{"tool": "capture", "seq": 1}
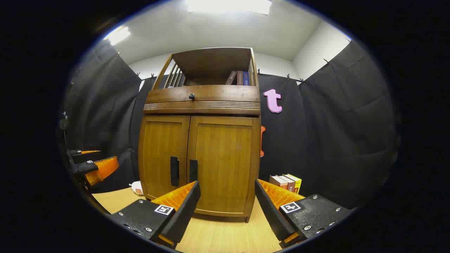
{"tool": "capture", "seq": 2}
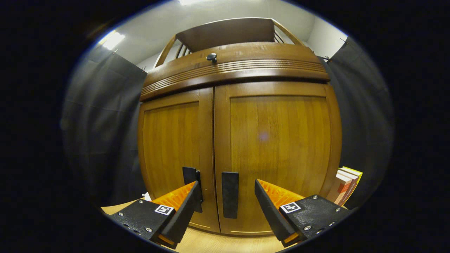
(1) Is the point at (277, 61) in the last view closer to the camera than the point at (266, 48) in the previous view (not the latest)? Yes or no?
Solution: Yes
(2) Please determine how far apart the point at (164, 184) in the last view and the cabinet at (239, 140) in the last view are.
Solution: ~28.8 centimetres
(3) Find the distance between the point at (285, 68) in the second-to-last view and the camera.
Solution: ~172.5 centimetres
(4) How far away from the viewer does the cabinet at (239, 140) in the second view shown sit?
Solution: ~21.8 centimetres
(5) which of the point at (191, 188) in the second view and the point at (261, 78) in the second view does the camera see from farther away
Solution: The point at (261, 78) in the second view
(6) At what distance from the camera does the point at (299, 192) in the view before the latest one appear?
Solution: ~78.9 centimetres
